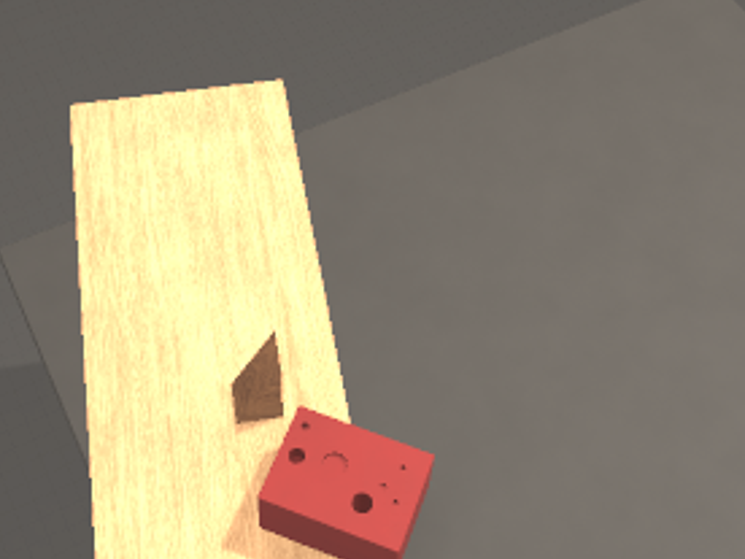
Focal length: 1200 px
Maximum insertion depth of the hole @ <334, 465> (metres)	0.004 m
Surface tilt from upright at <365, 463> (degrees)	90°
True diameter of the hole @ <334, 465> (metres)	0.023 m
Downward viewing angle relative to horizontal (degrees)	58°
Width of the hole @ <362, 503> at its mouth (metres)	0.018 m
